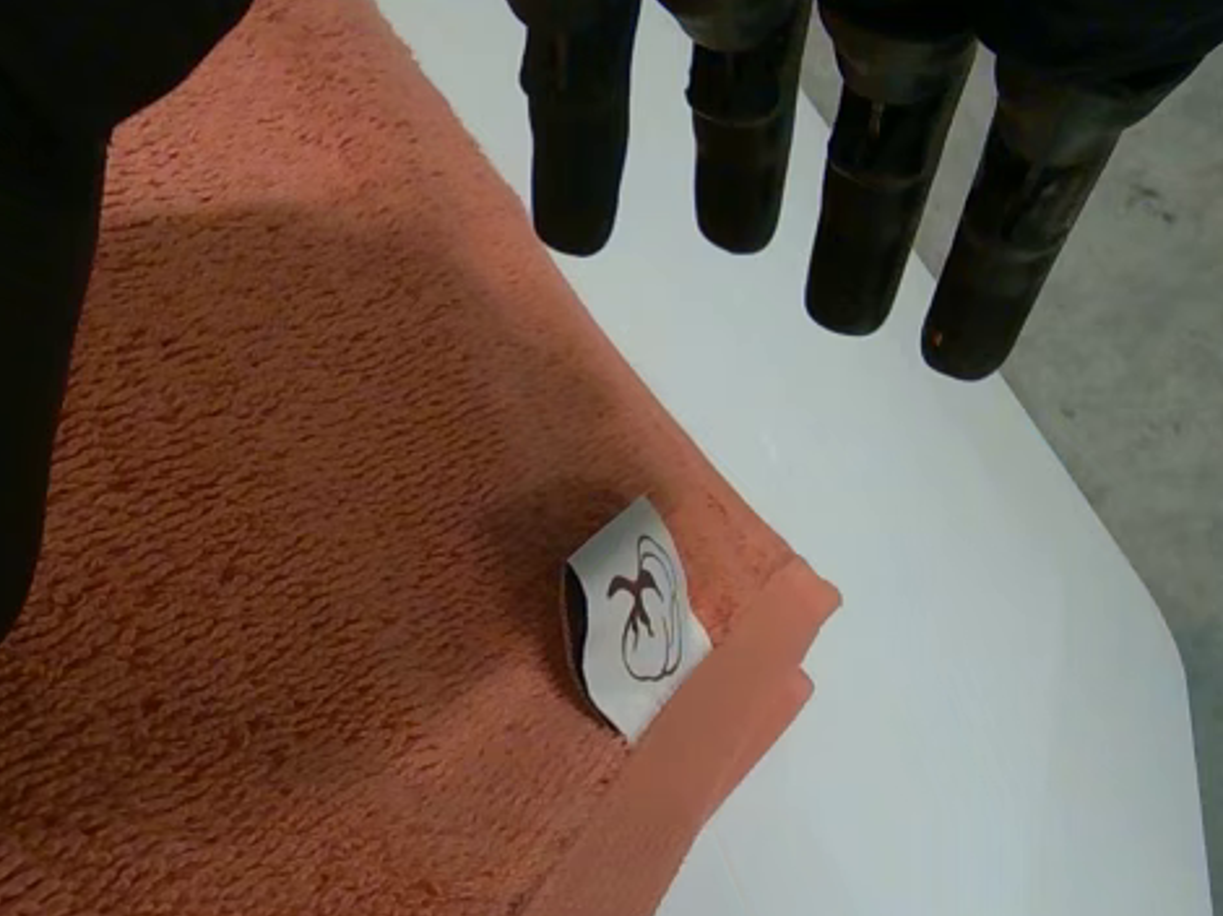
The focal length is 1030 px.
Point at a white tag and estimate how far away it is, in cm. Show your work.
Position in the image: (636, 631)
Opposite edges: (591, 540), (669, 696)
Apparent size = √((669 - 591)² + (696 - 540)²) = 174 px
Actual size ≈ 3.3 cm
Distance = focal length × actual size / apparent size = 1030 × 3.3 / 174 = 19.5 cm
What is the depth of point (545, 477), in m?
0.192
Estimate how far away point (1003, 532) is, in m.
0.439
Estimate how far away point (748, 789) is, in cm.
21.2
